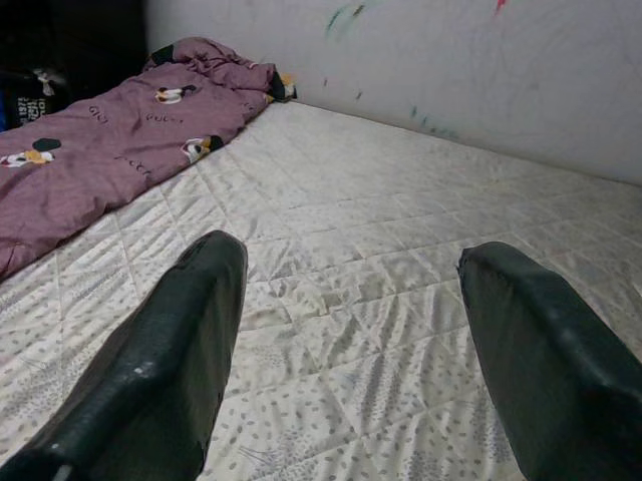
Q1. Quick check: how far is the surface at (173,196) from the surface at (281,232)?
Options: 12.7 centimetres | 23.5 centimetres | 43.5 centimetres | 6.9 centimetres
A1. 23.5 centimetres

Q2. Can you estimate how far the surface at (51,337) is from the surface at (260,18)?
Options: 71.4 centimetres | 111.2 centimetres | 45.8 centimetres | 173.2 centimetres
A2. 111.2 centimetres

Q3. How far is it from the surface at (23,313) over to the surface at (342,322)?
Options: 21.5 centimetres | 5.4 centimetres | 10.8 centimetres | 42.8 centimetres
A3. 42.8 centimetres

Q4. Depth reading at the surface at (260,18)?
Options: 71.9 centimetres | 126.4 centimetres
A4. 126.4 centimetres

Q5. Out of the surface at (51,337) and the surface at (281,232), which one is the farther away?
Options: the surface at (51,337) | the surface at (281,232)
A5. the surface at (281,232)

